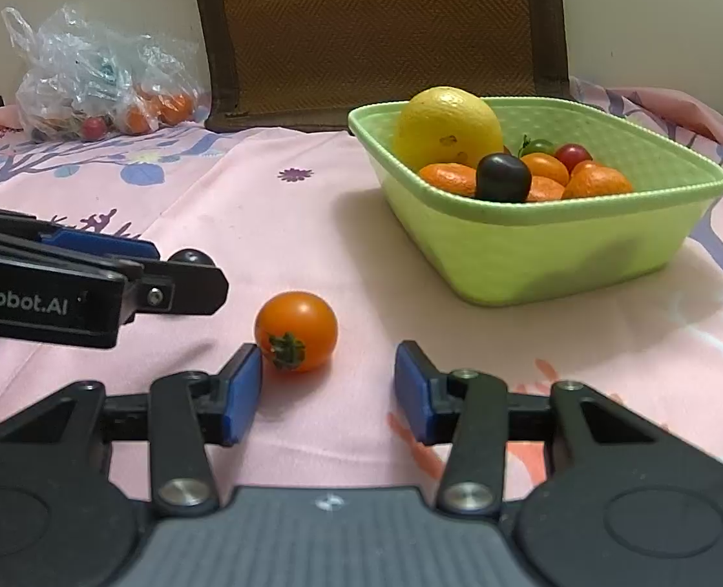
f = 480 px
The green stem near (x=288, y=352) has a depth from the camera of 0.155 m.
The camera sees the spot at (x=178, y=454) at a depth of 0.067 m.
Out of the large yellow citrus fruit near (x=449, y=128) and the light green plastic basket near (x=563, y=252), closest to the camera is the light green plastic basket.
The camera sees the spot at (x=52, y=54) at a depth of 0.440 m.
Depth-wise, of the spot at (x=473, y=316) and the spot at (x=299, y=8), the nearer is the spot at (x=473, y=316).
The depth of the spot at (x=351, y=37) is 0.427 m.
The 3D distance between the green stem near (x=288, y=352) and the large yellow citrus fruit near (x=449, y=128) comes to 0.149 m.
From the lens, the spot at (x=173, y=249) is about 0.239 m away.
